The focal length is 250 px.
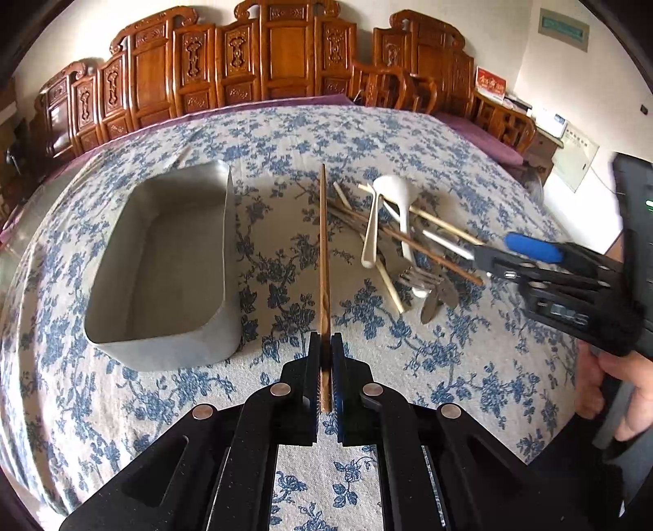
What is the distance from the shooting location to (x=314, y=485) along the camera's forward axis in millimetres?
121

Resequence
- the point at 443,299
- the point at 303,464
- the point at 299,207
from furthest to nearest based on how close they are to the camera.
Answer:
the point at 299,207
the point at 443,299
the point at 303,464

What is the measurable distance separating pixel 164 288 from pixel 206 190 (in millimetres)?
129

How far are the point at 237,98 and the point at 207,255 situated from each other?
3.780ft

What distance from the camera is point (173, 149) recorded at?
386 mm

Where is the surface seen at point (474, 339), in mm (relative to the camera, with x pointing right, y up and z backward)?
(132, -55, -191)

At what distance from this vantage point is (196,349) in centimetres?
14.0

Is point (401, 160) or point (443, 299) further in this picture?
point (401, 160)

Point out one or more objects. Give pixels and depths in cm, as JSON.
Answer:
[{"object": "plain silver-grey metal box", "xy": [163, 343], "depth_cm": 12.3}, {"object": "silver fork", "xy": [416, 278], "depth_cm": 22.3}, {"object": "dark brown chopstick", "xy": [324, 244], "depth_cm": 16.7}]

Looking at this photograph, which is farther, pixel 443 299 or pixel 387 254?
pixel 387 254

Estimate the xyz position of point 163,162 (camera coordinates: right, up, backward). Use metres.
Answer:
(-0.299, 0.212, -0.353)

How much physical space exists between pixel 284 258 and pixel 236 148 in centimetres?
27.5

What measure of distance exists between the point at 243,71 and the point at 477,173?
113.4cm

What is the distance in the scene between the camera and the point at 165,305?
190 millimetres

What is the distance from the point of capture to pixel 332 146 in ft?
1.278

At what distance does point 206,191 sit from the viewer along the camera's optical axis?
262 millimetres

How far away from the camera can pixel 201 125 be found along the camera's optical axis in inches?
18.35

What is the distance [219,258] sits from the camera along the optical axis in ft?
0.738
